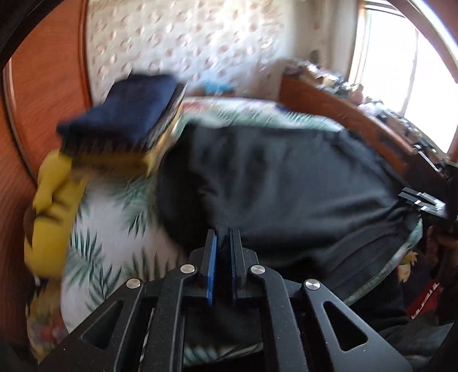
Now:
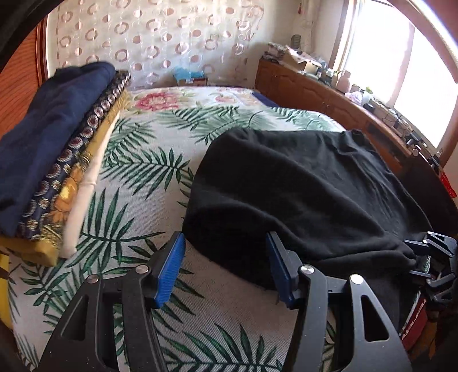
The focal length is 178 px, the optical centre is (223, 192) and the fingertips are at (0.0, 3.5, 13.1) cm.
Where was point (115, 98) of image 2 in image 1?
[181, 98]
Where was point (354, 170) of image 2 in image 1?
[343, 156]
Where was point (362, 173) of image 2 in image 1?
[349, 157]
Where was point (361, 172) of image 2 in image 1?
[348, 157]
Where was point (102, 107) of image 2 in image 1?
[177, 101]
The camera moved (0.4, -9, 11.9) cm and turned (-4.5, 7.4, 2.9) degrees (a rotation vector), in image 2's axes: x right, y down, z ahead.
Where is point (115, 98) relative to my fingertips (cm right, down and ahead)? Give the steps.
Same point in image 1: (181, 98)
Lens distortion: too large to triangulate
Depth ≈ 17.8 cm
Right of the camera ≈ -14.3 cm
Down from the camera ≈ -12.4 cm
Offset = (right, down, depth) − fingertips = (-14.3, -12.4, 17.8) − (0.0, 3.5, 13.1) = (-14.3, -15.9, 4.7) cm
Between the fingers? no
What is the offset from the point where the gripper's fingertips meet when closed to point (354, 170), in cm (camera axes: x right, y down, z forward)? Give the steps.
Same point in image 1: (343, 156)
Lens distortion: noticeable, but triangulation still works here
With the camera's turn undone = (343, 156) rotated by (4.5, -7.4, -2.9) degrees = (312, 139)
Disparity in x = 312 − 354 = -42 px
Pixels from centre = 312 − 223 = 89 px
Depth = (focal length × move right − pixels from centre × move ahead) / disparity = (178 × 0.4 − 89 × 11.9) / (-42) = (71.2 − 1059.1) / (-42) = -987.9 / (-42) = 23.5 cm
Right of the camera ≈ 21.7 cm
Down from the camera ≈ -3.6 cm
Offset = (right, down, depth) − fingertips = (21.7, -3.6, 23.5) − (0.0, 3.5, 13.1) = (21.7, -7.1, 10.4) cm
Between the fingers? no
